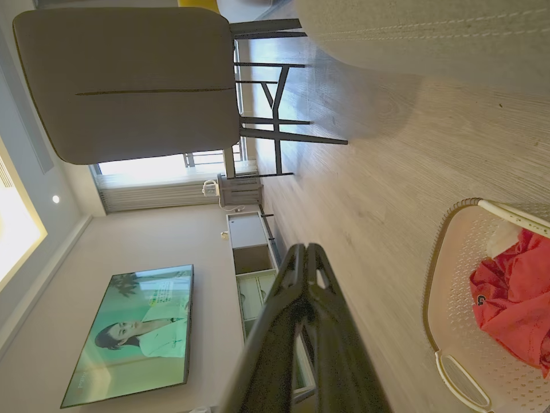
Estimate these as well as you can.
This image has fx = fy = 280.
### Of the two, the surface at (117, 355) and the surface at (136, 306), which one is farther back? Format: JSON
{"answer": "surface at (136, 306)"}

### How far is the wall screen at (133, 332) from me, looking through this camera (m)? Format: JSON
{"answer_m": 2.31}

### does the camera sit more than 3 metres from the surface at (154, 388)
Format: JSON
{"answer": false}

### What is the range offset of the surface at (7, 194) behind the surface at (47, 339) (m)? Format: JSON
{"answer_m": 0.36}

### In this picture, how far from the camera is the surface at (207, 277) (m)? Format: JSON
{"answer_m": 2.87}

### What's the distance to the surface at (83, 252) from the camera position (m)? Format: JSON
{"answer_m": 3.36}

### distance the surface at (136, 306) and the wall screen at (133, 332)
(in m) Format: JSON
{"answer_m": 0.28}

